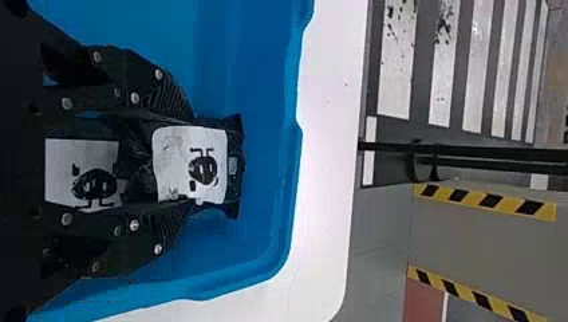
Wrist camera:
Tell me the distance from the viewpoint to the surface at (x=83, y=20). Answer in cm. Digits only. 19
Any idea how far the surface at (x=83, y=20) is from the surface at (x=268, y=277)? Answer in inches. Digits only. 9
